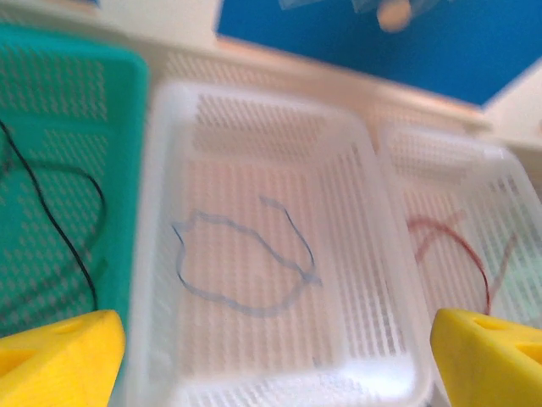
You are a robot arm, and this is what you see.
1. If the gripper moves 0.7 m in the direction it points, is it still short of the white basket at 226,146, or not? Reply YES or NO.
NO
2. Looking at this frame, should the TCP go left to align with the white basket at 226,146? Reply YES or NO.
YES
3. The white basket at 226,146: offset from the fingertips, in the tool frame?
left by 0.065 m, down by 0.053 m, forward by 0.366 m
